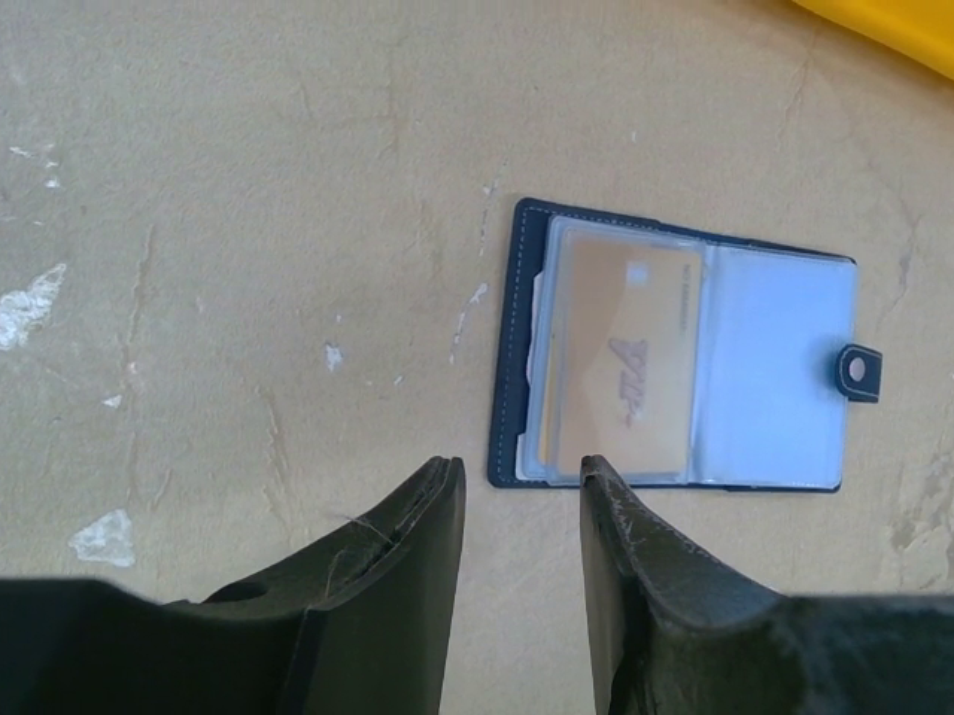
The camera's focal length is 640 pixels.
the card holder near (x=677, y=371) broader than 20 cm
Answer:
no
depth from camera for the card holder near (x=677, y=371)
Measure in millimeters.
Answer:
Somewhere near 248 mm.
